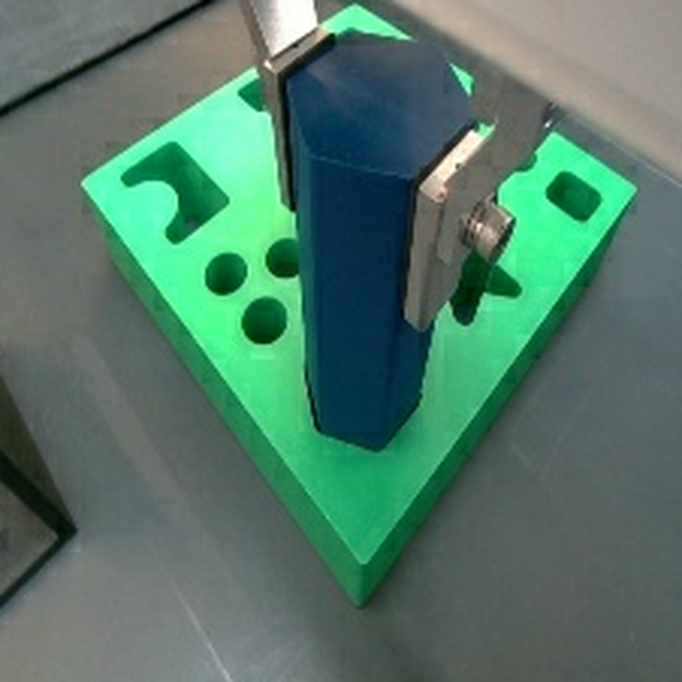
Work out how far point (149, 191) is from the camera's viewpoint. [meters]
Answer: Looks like 0.262 meters.
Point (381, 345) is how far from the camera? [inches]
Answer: I'd estimate 5.8 inches.
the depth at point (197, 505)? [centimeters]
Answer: It's 23.2 centimeters away.
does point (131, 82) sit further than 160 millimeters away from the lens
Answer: yes
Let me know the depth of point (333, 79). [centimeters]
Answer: It's roughly 13.1 centimeters from the lens.
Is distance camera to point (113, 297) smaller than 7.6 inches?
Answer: no
